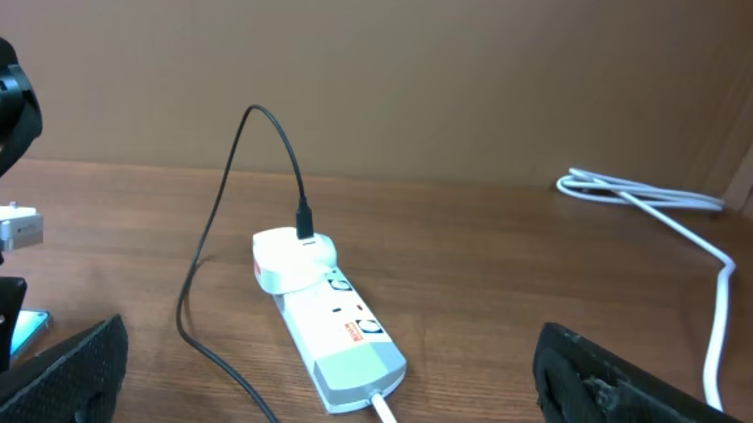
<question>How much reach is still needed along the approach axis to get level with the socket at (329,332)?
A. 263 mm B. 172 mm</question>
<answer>B</answer>
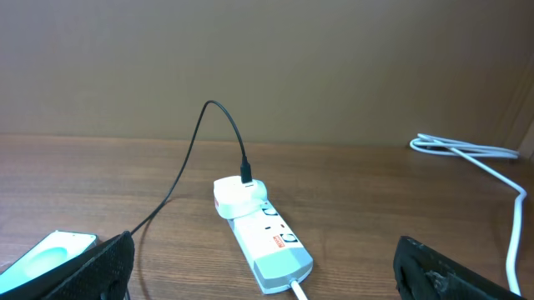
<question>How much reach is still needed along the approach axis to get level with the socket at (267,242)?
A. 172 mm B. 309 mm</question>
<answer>A</answer>
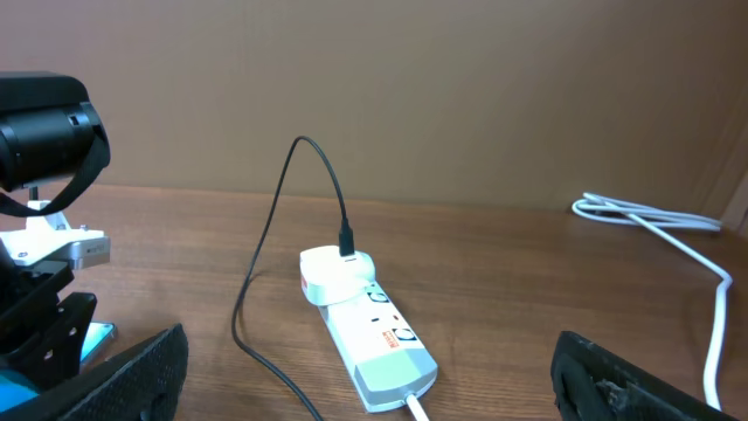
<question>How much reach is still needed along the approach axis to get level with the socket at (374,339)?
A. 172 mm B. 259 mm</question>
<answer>A</answer>
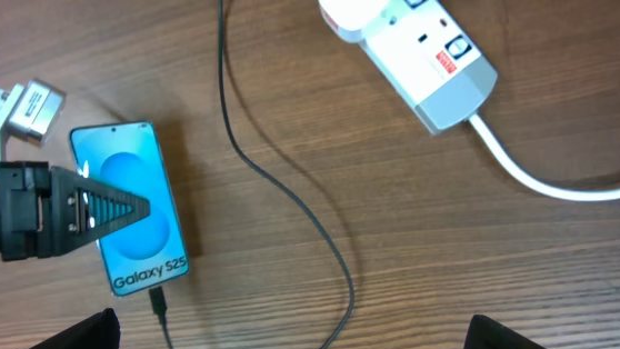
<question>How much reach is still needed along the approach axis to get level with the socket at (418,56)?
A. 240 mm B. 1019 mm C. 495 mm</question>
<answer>A</answer>
